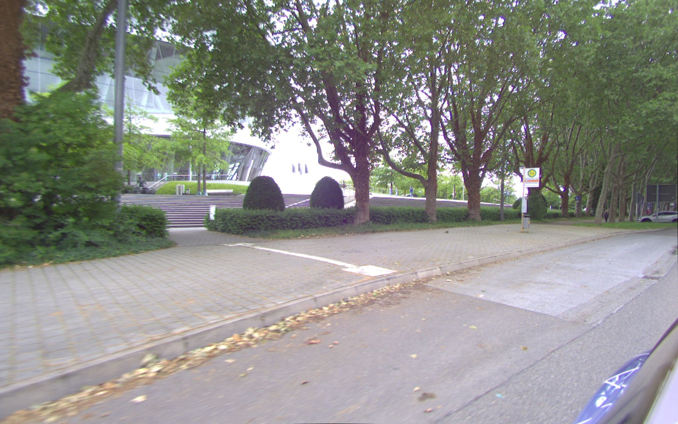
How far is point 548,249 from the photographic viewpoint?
41.7ft

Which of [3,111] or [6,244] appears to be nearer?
[6,244]

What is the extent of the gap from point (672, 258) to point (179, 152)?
3310 centimetres

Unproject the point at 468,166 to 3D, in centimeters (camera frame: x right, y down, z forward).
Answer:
(1092, -325, 2852)

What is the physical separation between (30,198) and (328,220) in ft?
37.8

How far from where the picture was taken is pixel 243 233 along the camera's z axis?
14.4m

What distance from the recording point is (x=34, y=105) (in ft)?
30.6

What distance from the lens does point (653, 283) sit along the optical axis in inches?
292

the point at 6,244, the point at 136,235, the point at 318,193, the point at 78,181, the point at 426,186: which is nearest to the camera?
the point at 6,244

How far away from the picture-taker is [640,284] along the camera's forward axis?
733 cm

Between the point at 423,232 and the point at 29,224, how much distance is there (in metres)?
14.5

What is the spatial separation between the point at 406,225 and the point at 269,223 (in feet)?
27.3

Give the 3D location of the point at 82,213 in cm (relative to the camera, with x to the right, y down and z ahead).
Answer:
(-637, 13, 885)

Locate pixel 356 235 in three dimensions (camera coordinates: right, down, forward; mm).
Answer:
(932, 1113, 14783)

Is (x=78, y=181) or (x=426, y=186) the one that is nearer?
(x=78, y=181)

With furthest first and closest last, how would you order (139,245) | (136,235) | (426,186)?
(426,186) > (136,235) > (139,245)

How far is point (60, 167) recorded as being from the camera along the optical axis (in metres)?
10.2

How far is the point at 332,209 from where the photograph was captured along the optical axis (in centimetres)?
1817

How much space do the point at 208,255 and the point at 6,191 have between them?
13.9 feet

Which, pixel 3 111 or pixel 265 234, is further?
pixel 265 234

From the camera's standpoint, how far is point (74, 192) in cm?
847

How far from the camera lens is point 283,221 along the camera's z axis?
15.9 metres

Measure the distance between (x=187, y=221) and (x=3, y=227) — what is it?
1417 centimetres
